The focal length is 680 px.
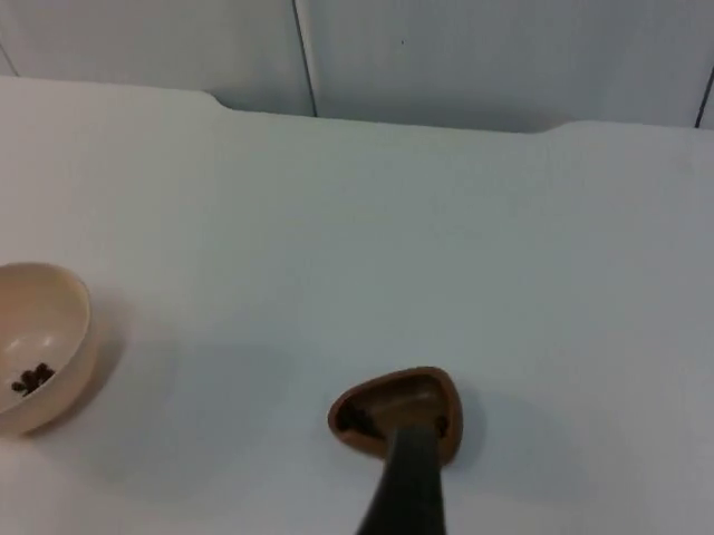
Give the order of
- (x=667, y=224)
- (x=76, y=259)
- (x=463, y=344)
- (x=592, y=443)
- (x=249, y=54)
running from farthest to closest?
(x=249, y=54) > (x=76, y=259) > (x=667, y=224) > (x=463, y=344) > (x=592, y=443)

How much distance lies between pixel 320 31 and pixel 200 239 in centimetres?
24.6

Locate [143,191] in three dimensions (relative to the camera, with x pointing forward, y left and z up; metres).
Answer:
(0.696, 0.216, 0.098)

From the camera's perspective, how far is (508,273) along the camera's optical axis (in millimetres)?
571

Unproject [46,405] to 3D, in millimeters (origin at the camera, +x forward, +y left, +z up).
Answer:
(479, 216, -83)

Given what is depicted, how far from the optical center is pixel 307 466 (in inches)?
18.81

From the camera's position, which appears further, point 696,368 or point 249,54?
point 249,54

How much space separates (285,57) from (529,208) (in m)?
0.311

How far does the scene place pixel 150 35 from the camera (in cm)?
75.6

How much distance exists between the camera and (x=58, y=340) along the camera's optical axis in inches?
22.65

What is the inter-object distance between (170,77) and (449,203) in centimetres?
38.1

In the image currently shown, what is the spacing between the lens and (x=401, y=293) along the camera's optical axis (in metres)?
0.570

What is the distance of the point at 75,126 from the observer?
2.576ft

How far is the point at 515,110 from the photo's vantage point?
70.1 cm

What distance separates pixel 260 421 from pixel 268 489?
54mm

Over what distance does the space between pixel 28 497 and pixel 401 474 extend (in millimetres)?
476

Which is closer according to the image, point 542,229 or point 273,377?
point 273,377

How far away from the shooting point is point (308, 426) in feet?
1.636

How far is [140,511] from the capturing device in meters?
0.472

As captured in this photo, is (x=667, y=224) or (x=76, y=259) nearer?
(x=667, y=224)

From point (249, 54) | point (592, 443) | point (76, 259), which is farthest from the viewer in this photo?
point (249, 54)

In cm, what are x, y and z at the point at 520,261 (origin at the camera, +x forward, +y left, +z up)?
(57.8, -14.0, 2.2)

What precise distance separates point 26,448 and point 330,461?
0.762ft
